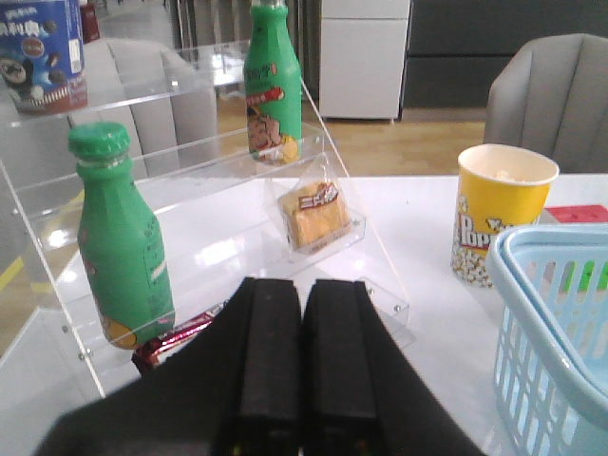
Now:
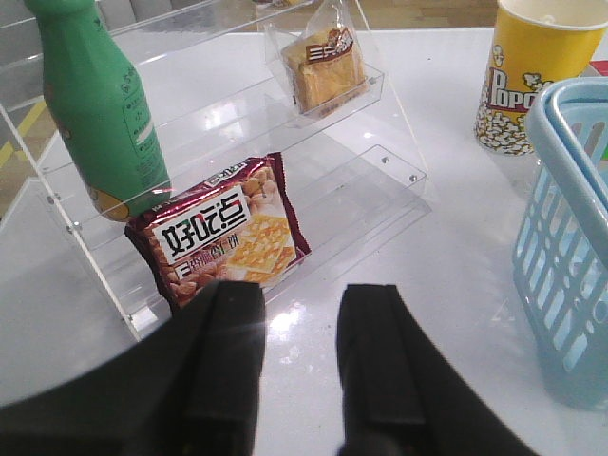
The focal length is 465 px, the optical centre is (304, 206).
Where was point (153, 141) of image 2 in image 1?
[165, 276]
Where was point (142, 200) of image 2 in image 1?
[148, 329]
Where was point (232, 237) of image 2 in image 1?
hidden
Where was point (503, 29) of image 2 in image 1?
[465, 183]
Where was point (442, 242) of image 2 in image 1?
[427, 372]
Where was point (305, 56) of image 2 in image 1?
[298, 204]
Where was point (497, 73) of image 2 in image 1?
[464, 218]
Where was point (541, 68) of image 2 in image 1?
[500, 215]
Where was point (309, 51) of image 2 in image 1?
[301, 201]
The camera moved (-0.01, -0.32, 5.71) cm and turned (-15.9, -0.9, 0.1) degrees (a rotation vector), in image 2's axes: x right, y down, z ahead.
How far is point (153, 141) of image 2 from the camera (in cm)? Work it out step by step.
Same point in image 1: (165, 276)
Lens distortion: small
With the camera's turn undone = (165, 276) rotated by (15.9, 0.9, -0.1) degrees = (173, 146)
Parallax in x = 173 - 153 = 20 px
Pixels from centre = 173 - 304 = -131 px
Depth = (focal length * move right - pixels from centre * move ahead) / parallax = (465 * (-0.01) - (-131) * 5.71) / 20 = (-4.65 - (-748.01)) / 20 = 743.36 / 20 = 37.2 cm
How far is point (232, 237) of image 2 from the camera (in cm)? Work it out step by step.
Same point in image 1: hidden, so can't triangulate
Depth: about 39.8 cm
